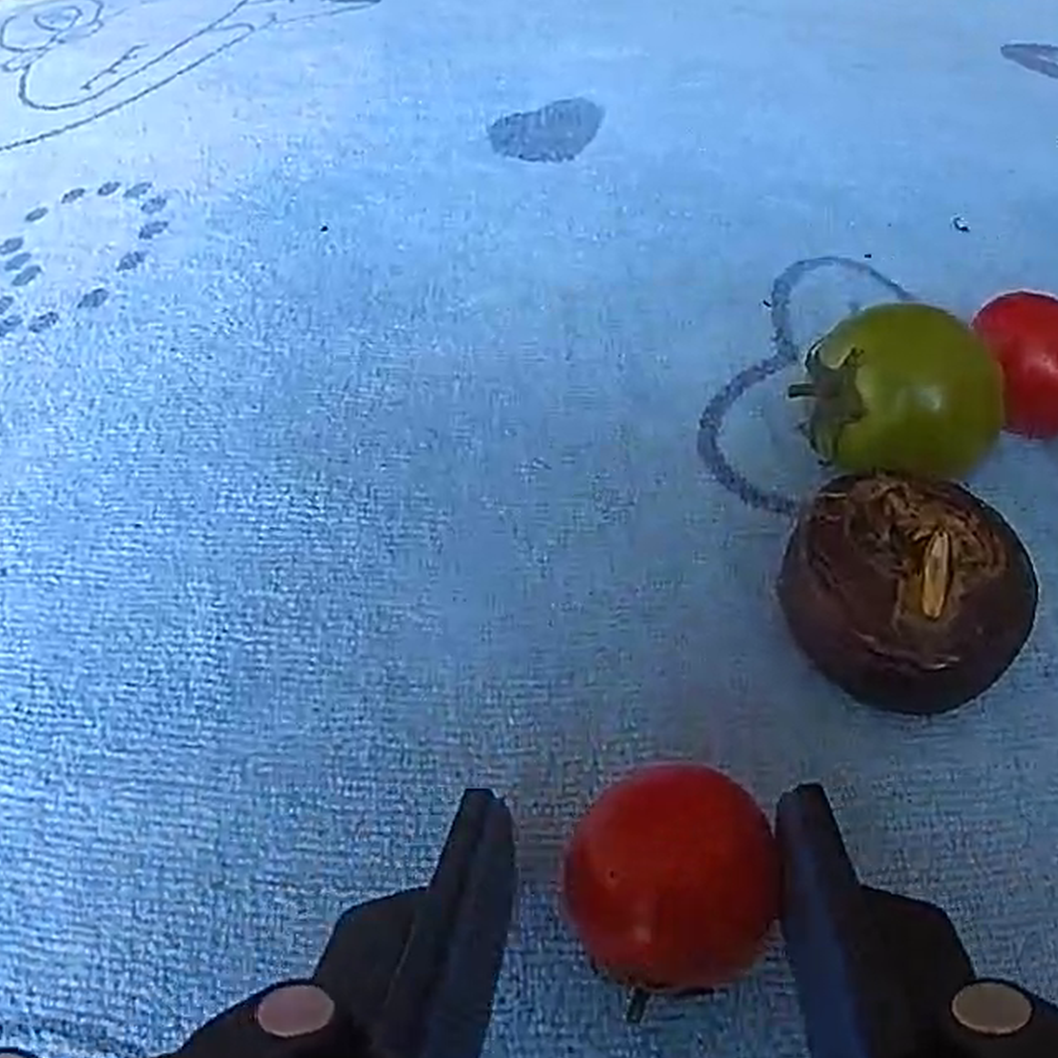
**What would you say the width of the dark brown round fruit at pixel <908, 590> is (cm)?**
approx. 3.8 centimeters

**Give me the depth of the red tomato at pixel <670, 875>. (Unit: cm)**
approx. 10.9 centimeters

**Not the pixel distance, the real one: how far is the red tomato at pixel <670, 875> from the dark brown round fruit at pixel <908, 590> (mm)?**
approx. 54 millimeters

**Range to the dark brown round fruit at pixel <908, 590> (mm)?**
approx. 138 millimeters

